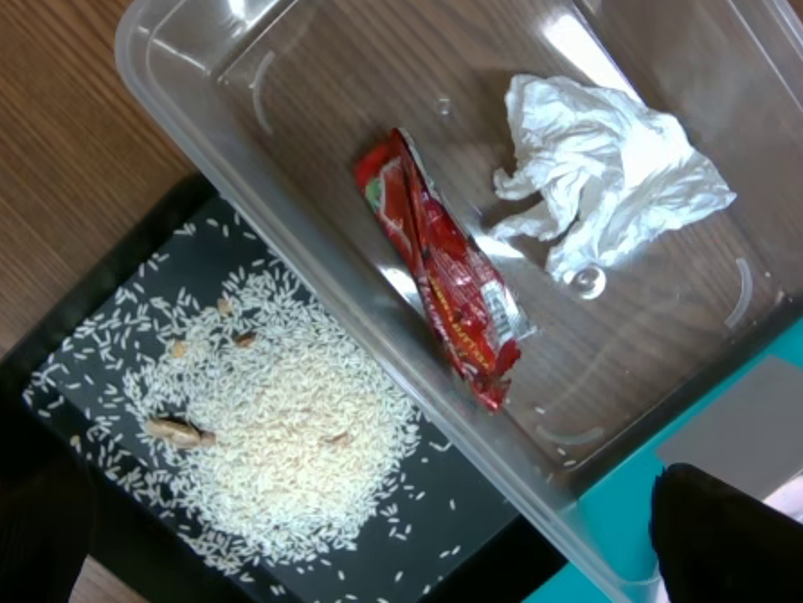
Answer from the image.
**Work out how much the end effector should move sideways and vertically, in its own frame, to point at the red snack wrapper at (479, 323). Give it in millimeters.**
right by 50 millimeters; down by 71 millimeters

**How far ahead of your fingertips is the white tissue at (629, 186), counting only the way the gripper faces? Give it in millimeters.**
180 millimeters

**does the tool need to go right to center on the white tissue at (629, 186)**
yes

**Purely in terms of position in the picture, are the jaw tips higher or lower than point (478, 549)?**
higher

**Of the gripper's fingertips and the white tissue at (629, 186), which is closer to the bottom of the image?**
the gripper's fingertips

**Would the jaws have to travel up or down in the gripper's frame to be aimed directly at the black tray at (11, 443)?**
down

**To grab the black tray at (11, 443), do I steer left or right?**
left

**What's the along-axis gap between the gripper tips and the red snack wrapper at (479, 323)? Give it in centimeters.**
17.6 centimeters

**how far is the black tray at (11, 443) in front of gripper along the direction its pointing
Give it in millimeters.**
157 millimeters

